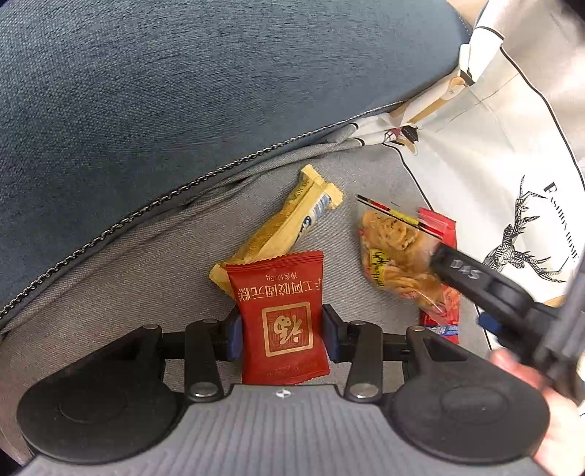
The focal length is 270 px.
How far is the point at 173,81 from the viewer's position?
7.2 centimetres

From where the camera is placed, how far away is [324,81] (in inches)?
5.00

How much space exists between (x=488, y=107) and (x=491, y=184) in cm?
10.9

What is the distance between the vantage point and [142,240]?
0.552 feet

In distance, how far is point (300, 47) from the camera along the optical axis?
0.096 metres

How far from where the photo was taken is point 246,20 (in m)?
0.073

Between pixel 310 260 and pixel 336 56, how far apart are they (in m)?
0.108

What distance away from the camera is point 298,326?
132 mm

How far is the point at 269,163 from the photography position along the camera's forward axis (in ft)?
0.707

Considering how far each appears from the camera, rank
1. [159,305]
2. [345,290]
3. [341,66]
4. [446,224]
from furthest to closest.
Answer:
[446,224] → [345,290] → [159,305] → [341,66]

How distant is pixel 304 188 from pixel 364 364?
0.519 feet

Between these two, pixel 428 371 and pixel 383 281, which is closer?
pixel 428 371

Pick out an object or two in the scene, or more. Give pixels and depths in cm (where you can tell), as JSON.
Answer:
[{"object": "zipper", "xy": [154, 205]}, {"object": "grey sofa seat", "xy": [121, 264], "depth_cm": 15.9}, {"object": "blue cushion", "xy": [183, 92]}]

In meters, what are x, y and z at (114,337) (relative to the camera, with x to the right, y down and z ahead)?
(-0.113, 0.062, 0.146)

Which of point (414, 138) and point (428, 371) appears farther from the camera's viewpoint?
point (414, 138)

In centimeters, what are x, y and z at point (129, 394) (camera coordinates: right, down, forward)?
(-3.9, 3.8, 5.2)

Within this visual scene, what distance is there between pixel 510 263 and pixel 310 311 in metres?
0.364

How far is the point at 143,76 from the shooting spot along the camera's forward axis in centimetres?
6.3
